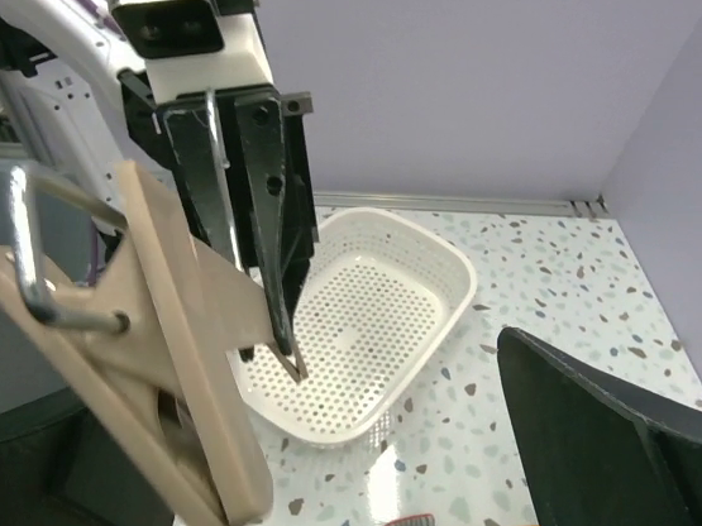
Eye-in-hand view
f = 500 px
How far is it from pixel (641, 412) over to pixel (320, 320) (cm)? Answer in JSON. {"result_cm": 64.1}
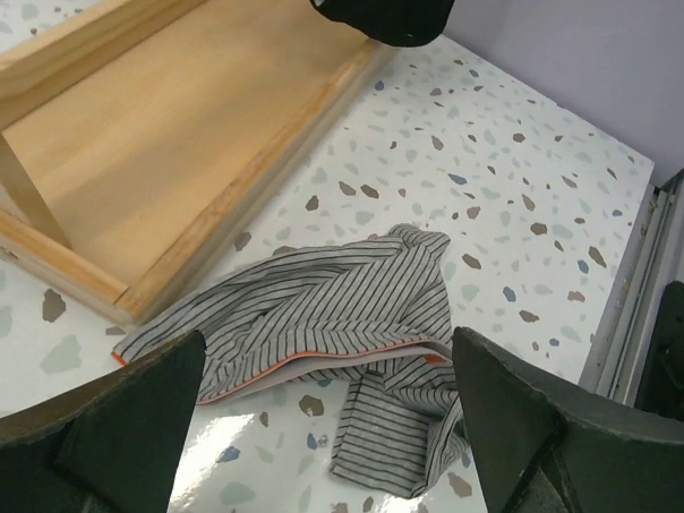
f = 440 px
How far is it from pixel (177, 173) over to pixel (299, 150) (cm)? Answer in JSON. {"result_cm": 11.2}
